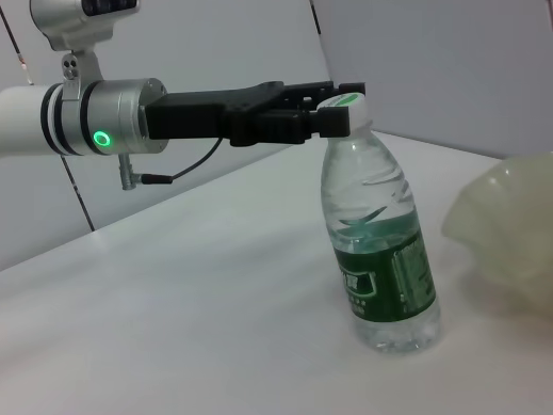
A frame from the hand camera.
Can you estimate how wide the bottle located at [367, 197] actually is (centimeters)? 5.9
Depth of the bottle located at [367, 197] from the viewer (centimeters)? 41.5
